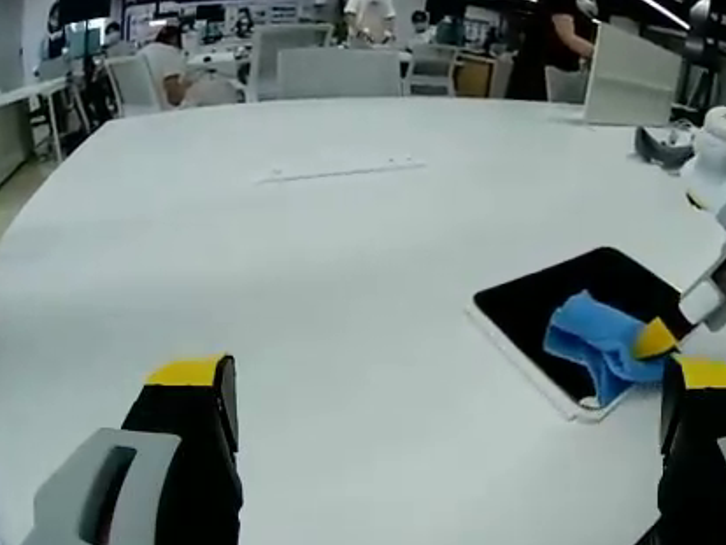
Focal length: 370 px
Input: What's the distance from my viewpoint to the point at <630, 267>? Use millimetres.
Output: The point at <630, 267> sits about 373 millimetres away.
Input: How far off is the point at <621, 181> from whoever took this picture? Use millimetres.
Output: It's 635 millimetres away.
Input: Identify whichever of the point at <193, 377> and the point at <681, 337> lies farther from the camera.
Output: The point at <681, 337> is the more distant one.
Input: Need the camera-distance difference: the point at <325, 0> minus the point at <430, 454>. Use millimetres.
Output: 4100 millimetres more distance.
